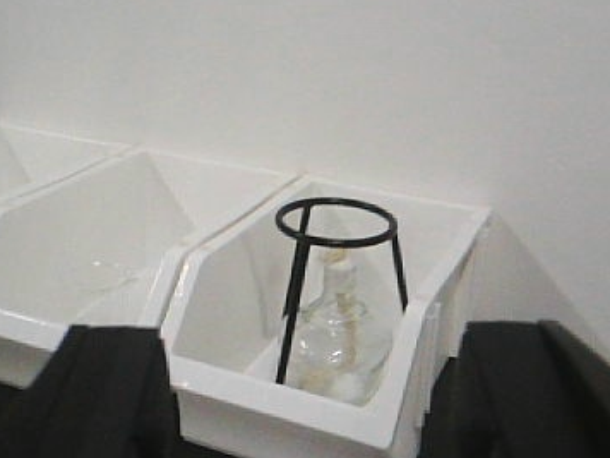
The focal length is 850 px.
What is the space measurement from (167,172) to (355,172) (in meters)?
0.171

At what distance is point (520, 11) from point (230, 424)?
340 mm

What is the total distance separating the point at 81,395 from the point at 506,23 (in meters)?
0.550

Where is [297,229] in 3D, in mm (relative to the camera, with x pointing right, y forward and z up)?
(-5, 611, 0)

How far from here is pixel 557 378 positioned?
9.9 centimetres

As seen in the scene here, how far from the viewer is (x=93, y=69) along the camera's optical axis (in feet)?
2.445

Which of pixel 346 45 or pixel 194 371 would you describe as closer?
pixel 194 371

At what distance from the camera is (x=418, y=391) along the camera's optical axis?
0.521 metres

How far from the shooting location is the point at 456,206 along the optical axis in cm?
64.6

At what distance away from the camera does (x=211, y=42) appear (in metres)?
0.691

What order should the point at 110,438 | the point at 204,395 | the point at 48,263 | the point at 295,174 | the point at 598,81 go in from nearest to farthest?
1. the point at 110,438
2. the point at 204,395
3. the point at 598,81
4. the point at 48,263
5. the point at 295,174

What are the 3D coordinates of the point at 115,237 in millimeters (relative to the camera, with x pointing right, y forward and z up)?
(-155, 703, -7)

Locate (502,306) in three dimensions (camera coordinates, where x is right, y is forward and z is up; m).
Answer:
(0.153, 0.666, -0.059)

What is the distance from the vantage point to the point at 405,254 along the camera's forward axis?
0.651m

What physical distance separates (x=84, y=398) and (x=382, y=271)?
0.490 meters

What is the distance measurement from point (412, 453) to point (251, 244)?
174 millimetres

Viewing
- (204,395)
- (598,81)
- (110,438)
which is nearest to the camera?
(110,438)

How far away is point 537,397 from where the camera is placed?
0.315 ft

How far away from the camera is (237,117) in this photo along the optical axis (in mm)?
704

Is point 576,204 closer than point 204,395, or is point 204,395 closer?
point 204,395

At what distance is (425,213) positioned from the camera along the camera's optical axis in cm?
65.3

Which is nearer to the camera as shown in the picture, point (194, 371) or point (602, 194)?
point (194, 371)

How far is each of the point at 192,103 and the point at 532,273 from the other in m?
0.309
